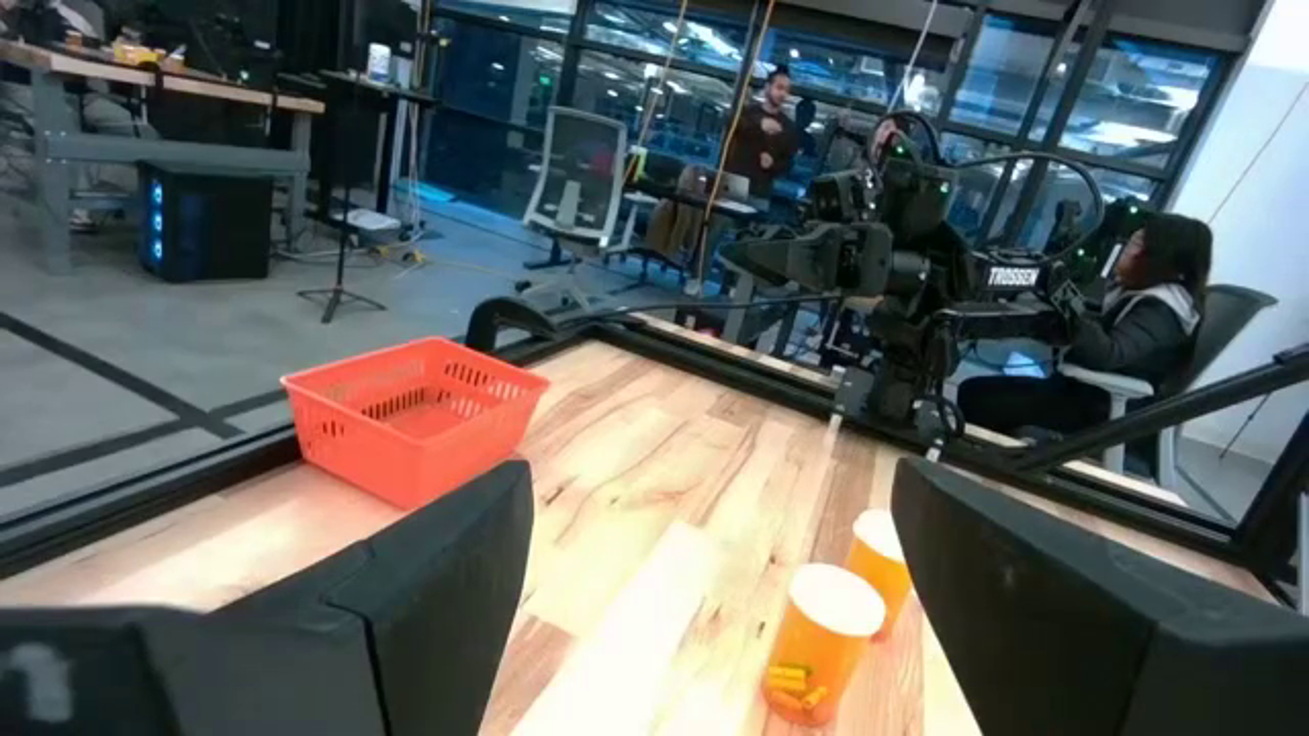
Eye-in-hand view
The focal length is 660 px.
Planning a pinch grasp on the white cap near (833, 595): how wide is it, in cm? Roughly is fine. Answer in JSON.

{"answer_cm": 4}

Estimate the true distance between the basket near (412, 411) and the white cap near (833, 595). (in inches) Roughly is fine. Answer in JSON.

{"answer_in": 13}

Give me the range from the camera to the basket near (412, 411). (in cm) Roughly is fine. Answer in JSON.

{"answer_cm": 50}

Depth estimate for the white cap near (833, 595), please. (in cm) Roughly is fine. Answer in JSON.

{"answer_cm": 31}

